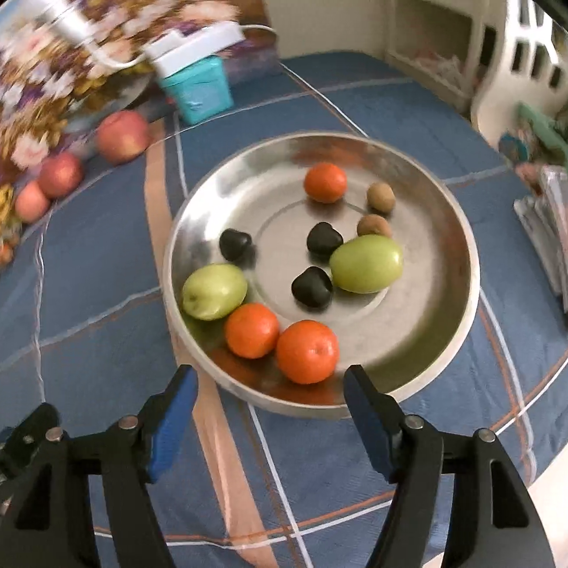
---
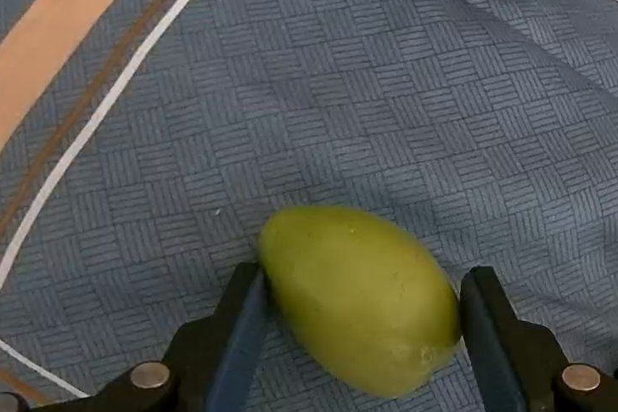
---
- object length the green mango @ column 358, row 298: 5.1 cm
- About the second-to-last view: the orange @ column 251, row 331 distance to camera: 16.6 cm
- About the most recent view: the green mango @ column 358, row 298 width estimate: 3.5 cm
